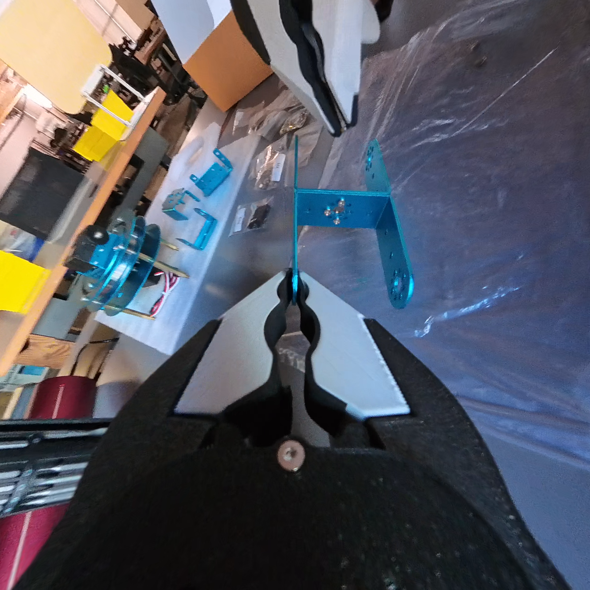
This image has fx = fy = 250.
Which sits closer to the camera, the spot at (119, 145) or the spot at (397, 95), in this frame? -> spot at (397, 95)
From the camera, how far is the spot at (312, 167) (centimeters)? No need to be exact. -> 25
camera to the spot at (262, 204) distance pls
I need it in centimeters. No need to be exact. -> 27
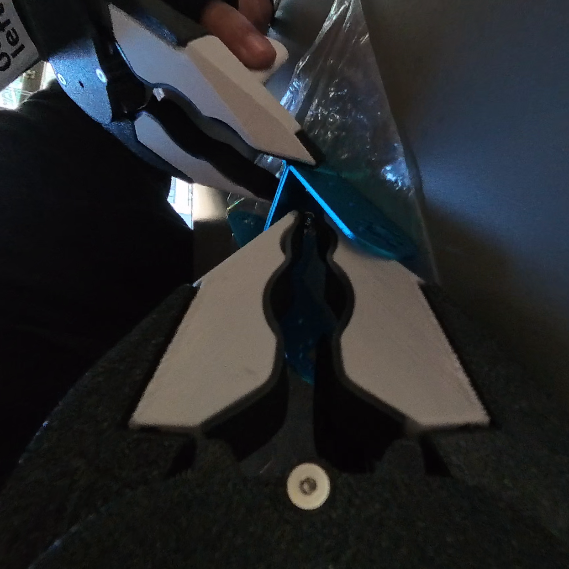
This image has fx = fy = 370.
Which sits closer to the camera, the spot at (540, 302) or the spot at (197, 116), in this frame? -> spot at (540, 302)
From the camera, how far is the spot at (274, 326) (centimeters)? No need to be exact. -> 9
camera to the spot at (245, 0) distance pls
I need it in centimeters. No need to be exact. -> 19
